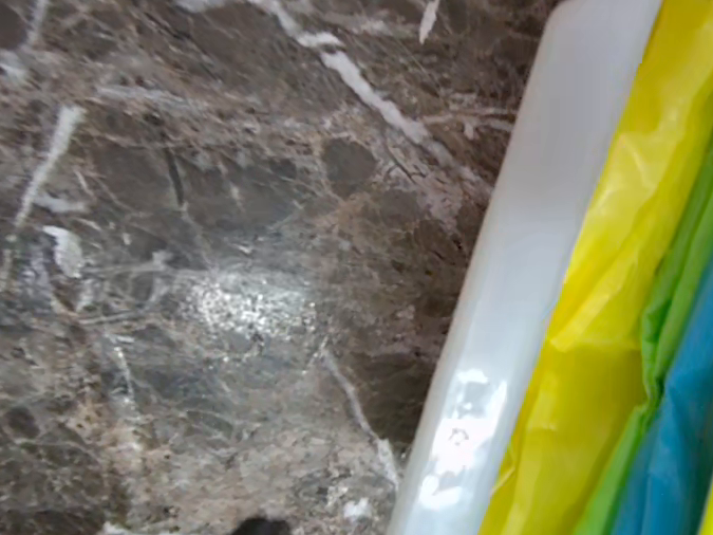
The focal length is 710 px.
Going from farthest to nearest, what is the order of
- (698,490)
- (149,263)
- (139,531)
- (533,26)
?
1. (139,531)
2. (149,263)
3. (533,26)
4. (698,490)

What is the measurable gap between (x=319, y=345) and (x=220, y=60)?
0.090 m

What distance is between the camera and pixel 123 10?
7.91 inches

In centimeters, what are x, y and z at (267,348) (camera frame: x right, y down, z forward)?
(-2.5, 2.2, 24.4)

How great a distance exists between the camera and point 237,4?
7.91 inches

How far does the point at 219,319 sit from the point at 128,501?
6.5 cm

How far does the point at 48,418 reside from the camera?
248mm

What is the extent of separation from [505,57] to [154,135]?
0.337ft

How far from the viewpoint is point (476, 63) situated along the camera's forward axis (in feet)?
0.687

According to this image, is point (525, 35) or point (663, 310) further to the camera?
point (525, 35)

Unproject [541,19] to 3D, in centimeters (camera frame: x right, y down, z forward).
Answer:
(5.6, -7.1, 20.4)

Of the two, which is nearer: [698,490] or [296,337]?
[698,490]

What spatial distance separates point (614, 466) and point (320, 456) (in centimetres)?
12.3

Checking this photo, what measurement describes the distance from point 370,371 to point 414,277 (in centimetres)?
3.4

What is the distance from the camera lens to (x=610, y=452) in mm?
164

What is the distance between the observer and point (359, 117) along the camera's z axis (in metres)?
0.215

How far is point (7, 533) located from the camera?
264 mm

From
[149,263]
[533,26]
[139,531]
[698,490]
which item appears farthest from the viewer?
[139,531]

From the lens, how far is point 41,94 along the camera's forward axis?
0.687 feet

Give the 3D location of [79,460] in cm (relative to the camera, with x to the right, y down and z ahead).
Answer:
(-8.0, 5.3, 25.5)

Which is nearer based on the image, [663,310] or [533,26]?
[663,310]

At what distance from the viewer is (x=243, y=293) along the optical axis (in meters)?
0.236

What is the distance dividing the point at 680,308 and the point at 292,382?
138mm
